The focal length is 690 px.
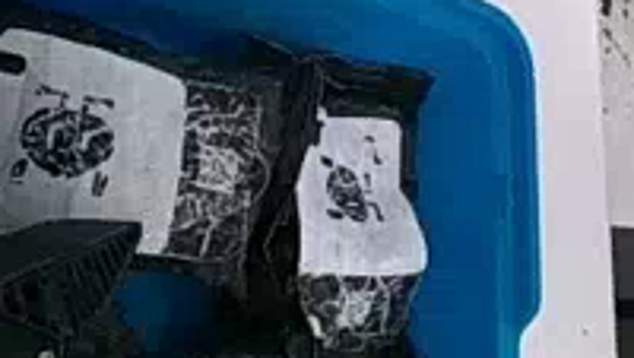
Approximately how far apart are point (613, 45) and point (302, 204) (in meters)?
1.879

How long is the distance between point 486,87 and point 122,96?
14.3cm

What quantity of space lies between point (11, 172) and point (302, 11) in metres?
0.106

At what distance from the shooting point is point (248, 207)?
0.224 m

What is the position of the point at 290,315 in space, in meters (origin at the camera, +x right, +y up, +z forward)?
(-0.008, -0.043, 0.231)

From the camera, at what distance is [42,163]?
7.53 inches

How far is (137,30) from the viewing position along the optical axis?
0.247 meters

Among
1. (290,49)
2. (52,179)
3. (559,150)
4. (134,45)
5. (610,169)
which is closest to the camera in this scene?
(52,179)

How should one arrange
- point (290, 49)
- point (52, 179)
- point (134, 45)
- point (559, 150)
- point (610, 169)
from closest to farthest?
point (52, 179), point (134, 45), point (290, 49), point (559, 150), point (610, 169)

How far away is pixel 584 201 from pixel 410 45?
203mm

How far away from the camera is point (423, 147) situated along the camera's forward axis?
0.937ft

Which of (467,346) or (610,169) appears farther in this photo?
(610,169)

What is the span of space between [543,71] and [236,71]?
0.233 m

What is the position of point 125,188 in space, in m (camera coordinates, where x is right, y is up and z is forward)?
(-0.054, -0.002, 0.199)

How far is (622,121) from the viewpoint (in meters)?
1.845

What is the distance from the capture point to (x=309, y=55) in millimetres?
265

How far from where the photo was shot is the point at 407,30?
0.835ft

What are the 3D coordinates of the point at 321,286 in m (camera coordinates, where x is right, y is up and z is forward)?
(0.002, -0.035, 0.236)

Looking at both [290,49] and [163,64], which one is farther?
[290,49]

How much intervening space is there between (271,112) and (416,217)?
0.084m

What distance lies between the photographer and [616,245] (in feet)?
5.770

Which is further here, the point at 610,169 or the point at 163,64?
the point at 610,169

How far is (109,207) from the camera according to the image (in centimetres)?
19.7
